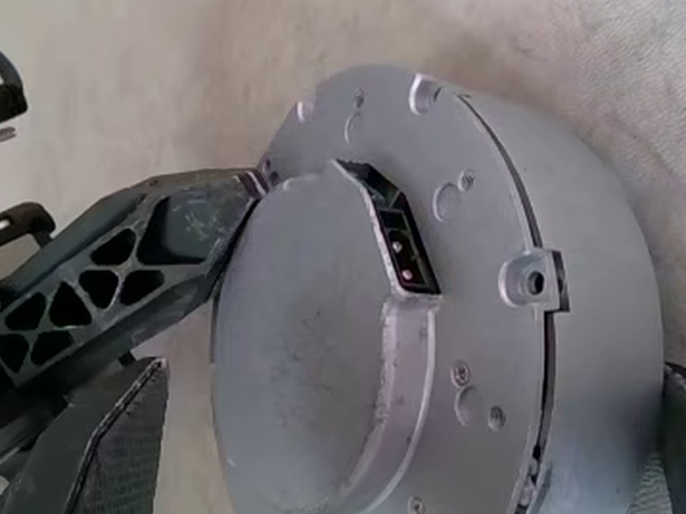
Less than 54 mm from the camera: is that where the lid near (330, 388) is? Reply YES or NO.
NO
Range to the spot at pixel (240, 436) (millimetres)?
That's 133 mm.
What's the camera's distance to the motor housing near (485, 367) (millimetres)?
The motor housing near (485, 367) sits about 94 mm away.
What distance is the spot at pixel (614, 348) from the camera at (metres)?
The camera is 0.093 m from the spot at pixel (614, 348).
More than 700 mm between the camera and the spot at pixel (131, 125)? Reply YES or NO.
NO
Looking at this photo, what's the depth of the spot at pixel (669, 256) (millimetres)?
The depth is 113 mm.
